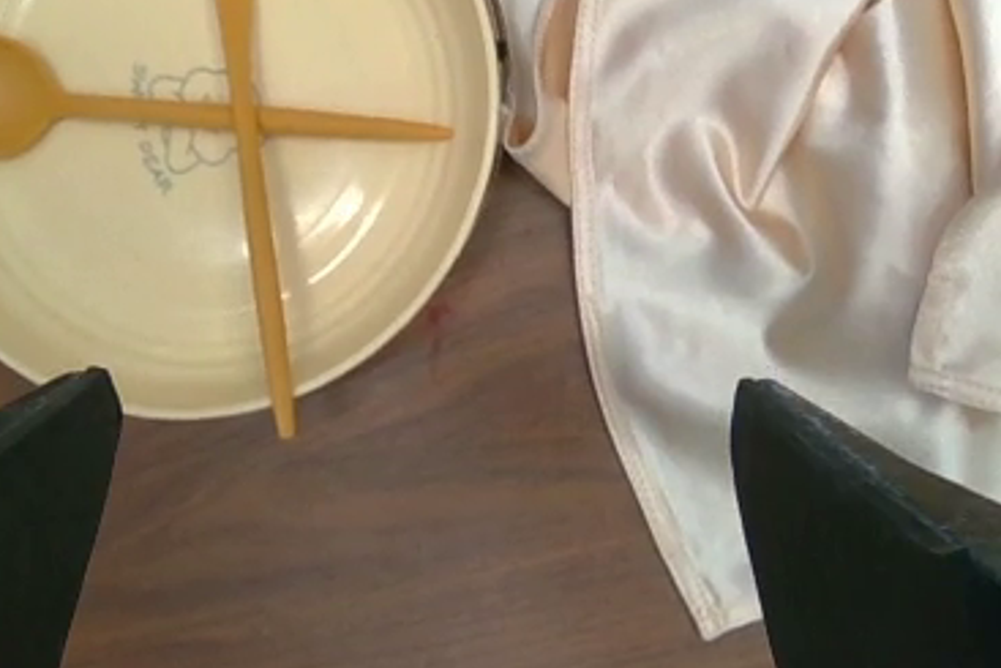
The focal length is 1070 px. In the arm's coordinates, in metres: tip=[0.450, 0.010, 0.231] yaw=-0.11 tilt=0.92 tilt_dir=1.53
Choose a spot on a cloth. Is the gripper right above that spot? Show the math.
Cloth: at (972, 186)
Where the gripper would land: (496, 345)
Error right in the image ≈ 0.145 m
Error up in the image ≈ 0.049 m
Image right, in the arm's axes = (cos(yaw), sin(yaw)) = (cos(-0.11), sin(-0.11)) = (0.994, -0.110)
Image up, in the arm's axes = (-sin(yaw), cos(yaw)) = (0.110, 0.994)
Move = error right × image right + error up × image up = 0.145 × (0.994, -0.110) + 0.049 × (0.110, 0.994) = (0.150, 0.033) m
New position = tip + move = (0.450, 0.010) + (0.150, 0.033) = (0.600, 0.043) m
Length of the move = √(0.150² + 0.033²) = 0.154 m
Lined up (within 0.02 m)? 0.154 ≥ 0.02, so no
